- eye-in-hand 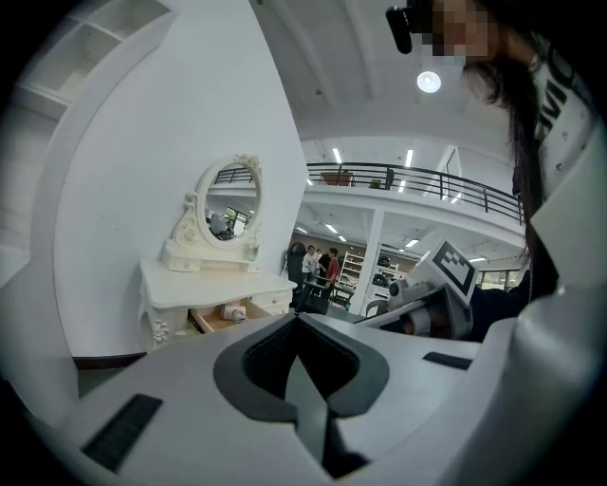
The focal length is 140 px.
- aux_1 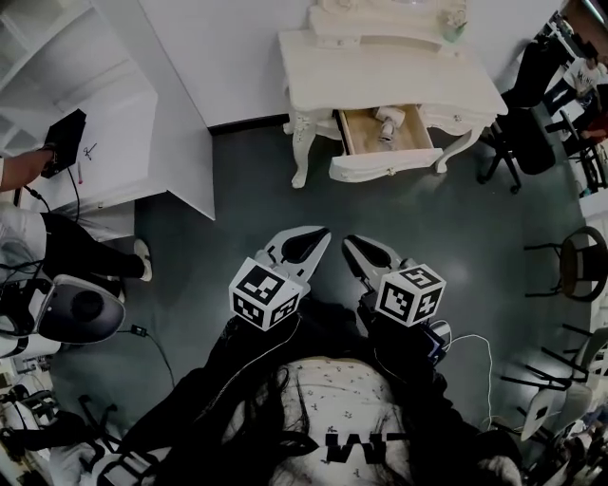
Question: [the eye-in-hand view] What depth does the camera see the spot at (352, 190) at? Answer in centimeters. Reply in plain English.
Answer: Seen from the camera, the spot at (352, 190) lies at a depth of 311.0 centimetres.

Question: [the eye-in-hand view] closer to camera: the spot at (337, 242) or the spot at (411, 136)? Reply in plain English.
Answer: Between the spot at (411, 136) and the spot at (337, 242), the nearer to the camera turns out to be the spot at (411, 136).

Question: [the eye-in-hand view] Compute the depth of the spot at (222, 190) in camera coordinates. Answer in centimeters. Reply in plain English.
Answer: The camera is separated from the spot at (222, 190) by 84.5 centimetres.

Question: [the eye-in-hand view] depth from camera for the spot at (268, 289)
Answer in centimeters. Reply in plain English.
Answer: The distance between the lens and the spot at (268, 289) is 83.0 centimetres.

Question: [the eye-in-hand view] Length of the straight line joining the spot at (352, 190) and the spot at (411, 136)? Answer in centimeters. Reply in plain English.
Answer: The spot at (352, 190) and the spot at (411, 136) are 247.0 centimetres apart.

